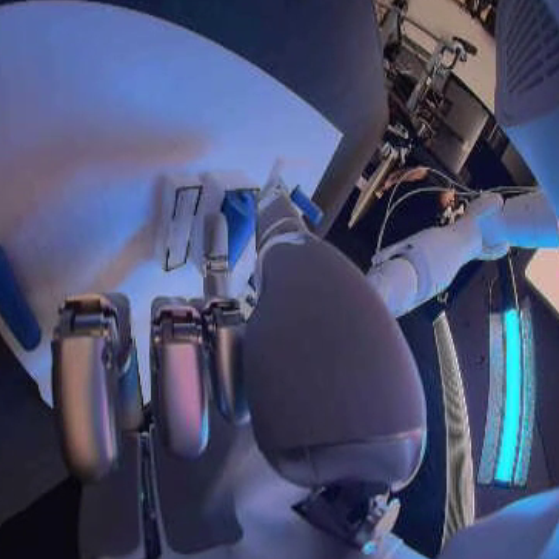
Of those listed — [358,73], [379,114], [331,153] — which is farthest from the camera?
[379,114]

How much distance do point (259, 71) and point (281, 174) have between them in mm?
102

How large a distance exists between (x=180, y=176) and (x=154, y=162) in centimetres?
2.1

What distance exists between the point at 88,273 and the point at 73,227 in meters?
0.029

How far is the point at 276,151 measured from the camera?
0.176 meters

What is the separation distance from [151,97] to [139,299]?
117 mm

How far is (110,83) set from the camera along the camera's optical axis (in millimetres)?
50

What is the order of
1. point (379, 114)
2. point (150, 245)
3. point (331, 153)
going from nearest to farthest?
point (150, 245) < point (331, 153) < point (379, 114)

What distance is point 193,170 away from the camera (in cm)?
11.6

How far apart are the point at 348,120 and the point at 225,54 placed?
0.254 m

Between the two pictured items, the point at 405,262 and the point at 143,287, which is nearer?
the point at 143,287

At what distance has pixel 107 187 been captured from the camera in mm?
74

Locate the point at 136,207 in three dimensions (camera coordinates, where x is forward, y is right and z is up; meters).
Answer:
(0.095, -0.079, 0.033)

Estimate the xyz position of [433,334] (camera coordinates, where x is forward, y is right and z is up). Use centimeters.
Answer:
(247.6, 218.6, -61.8)

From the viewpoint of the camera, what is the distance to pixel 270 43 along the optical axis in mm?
98

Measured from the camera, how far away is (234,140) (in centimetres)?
12.9

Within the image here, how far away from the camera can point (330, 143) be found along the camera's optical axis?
0.879 ft

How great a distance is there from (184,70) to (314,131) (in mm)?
172

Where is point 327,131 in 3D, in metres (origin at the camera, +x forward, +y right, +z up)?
(0.237, 0.064, 0.150)

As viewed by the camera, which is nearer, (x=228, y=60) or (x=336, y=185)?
(x=228, y=60)

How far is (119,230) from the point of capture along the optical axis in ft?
0.305

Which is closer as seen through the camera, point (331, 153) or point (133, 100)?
point (133, 100)

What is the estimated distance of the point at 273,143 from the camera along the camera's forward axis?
0.547 feet
